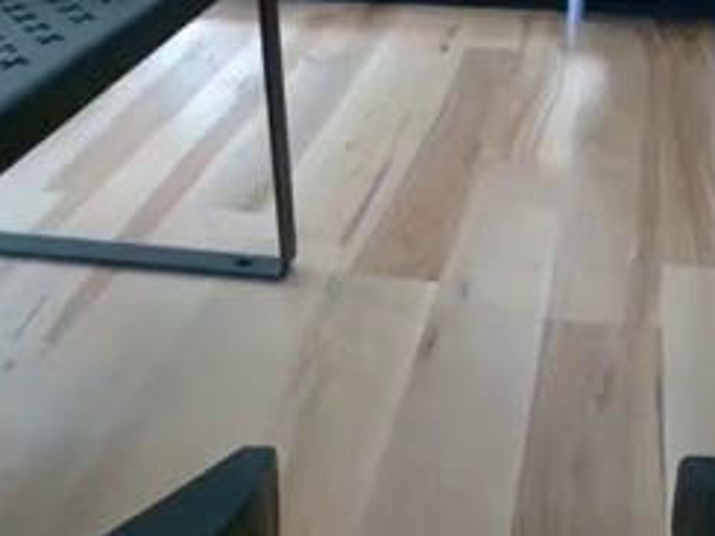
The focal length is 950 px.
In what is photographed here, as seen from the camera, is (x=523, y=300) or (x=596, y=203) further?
(x=596, y=203)

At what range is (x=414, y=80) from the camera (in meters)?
0.587

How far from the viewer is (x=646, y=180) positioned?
0.460m

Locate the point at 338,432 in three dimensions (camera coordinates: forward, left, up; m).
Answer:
(0.317, 0.006, -0.055)

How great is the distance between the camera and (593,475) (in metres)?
0.291

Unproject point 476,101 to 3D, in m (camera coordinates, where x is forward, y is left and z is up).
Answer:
(0.555, -0.069, 0.095)

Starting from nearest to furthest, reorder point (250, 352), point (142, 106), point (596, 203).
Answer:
1. point (250, 352)
2. point (596, 203)
3. point (142, 106)

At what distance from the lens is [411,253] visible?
0.413 meters

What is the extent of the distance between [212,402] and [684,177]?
26.2cm

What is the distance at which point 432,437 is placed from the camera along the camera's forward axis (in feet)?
1.021

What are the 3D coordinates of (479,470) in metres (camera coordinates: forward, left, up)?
(0.297, -0.039, -0.064)

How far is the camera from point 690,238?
1.342 ft

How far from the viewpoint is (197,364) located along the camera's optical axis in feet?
1.158

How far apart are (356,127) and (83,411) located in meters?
0.253

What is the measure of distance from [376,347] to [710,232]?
164 mm

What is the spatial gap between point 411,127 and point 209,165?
112mm

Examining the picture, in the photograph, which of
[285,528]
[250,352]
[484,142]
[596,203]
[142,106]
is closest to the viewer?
[285,528]

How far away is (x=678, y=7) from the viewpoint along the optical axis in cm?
65.6

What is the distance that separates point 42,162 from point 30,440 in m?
0.228

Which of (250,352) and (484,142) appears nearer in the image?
(250,352)

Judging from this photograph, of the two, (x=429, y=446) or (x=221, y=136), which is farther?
(x=221, y=136)

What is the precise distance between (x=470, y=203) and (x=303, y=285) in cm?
10.0

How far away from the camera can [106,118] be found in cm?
56.2
